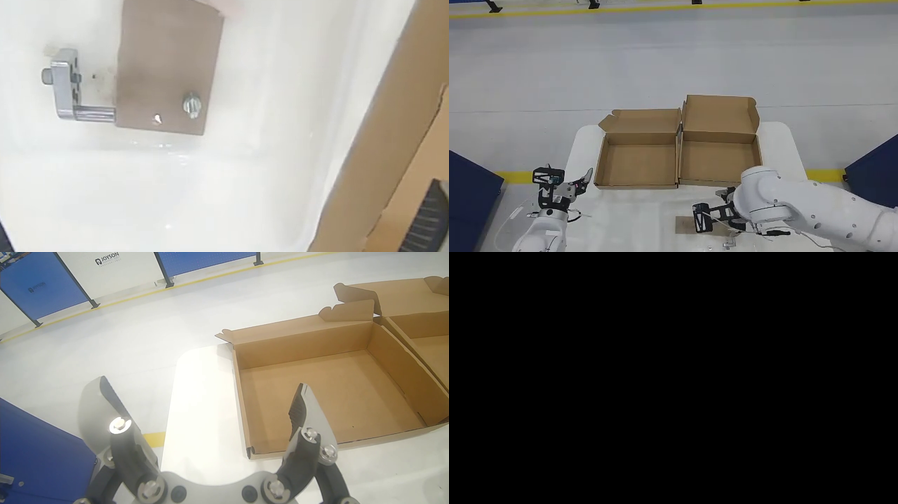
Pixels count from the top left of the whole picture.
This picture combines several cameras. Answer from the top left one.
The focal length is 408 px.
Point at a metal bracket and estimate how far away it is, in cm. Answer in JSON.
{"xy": [70, 94], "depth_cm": 23.5}
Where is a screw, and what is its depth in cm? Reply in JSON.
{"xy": [191, 103], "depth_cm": 26.8}
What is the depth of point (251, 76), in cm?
26.6
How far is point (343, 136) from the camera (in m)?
0.303
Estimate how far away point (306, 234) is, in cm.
22.7
